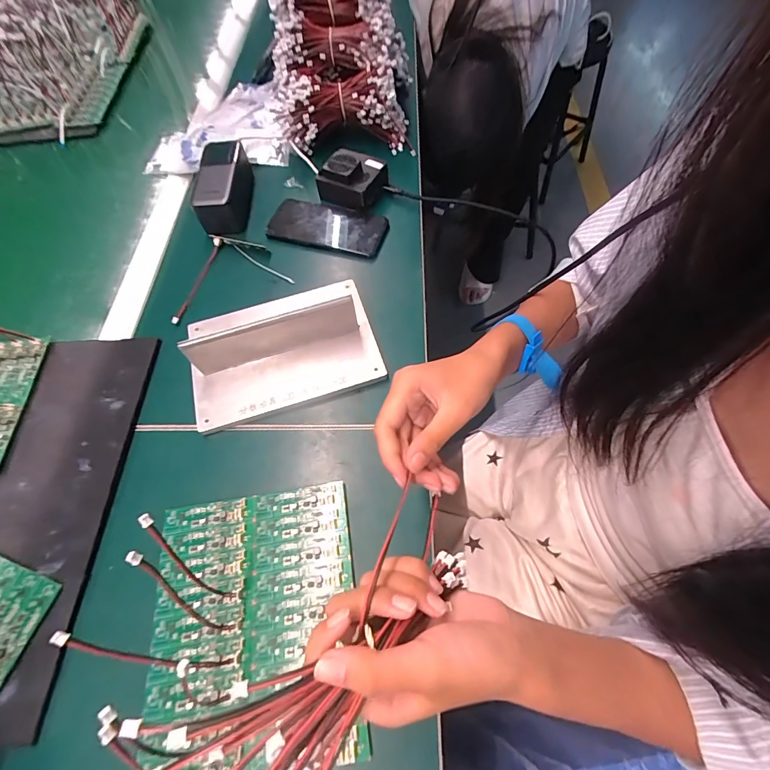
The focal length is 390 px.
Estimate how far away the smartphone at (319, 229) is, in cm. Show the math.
Edges: (272, 216), (384, 239)
Actual size across the view ~ 15.5 cm
Size in the image = sqrt((384 - 272)**2 + (239 - 216)**2) = 114 px
Depth = focal length * actual size / size in the image = 390 * 15.5 / 114 = 53.0 cm
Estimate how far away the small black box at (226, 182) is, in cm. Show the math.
Edges: (229, 141), (217, 235)
Actual size across the view ~ 13.4 cm
Size in the image = sqrt((229 - 217)**2 + (235 - 141)**2) = 95 px
Depth = focal length * actual size / size in the image = 390 * 13.4 / 95 = 55.0 cm
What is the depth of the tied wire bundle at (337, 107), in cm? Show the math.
Edges: (279, 115), (404, 113)
Actual size across the view ~ 18.8 cm
Size in the image = sqrt((404 - 279)**2 + (115 - 113)**2) = 125 px
Depth = focal length * actual size / size in the image = 390 * 18.8 / 125 = 58.7 cm
